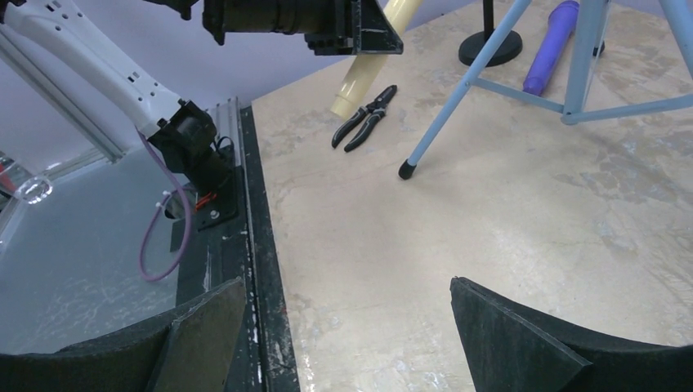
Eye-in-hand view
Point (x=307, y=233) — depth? 49.5cm
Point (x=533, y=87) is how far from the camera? 51.6cm
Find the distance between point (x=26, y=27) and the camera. 40.5cm
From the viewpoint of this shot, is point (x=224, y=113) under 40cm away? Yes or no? no
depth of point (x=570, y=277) 35.0cm
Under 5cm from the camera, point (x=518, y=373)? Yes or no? no
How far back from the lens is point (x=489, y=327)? 10.6cm
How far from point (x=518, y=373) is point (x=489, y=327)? 1.9cm
